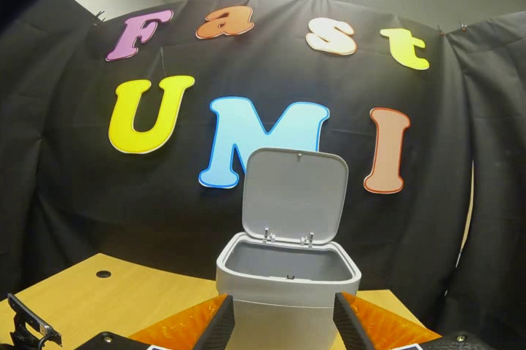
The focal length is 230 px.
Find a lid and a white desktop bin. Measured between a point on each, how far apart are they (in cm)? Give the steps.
Lid: pixel (296, 177), depth: about 42.1 cm
White desktop bin: pixel (285, 268), depth: about 44.7 cm
Difference across the image: about 20.5 cm
Depth difference = 44.7 - 42.1 = 2.6 cm
Straight-line distance = sqrt(difference across the image^2 + depth difference^2) = sqrt(20.5^2 + 2.6^2) = 20.7 cm
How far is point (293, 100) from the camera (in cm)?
61.3
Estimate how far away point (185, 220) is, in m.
0.647
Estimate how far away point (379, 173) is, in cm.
65.3
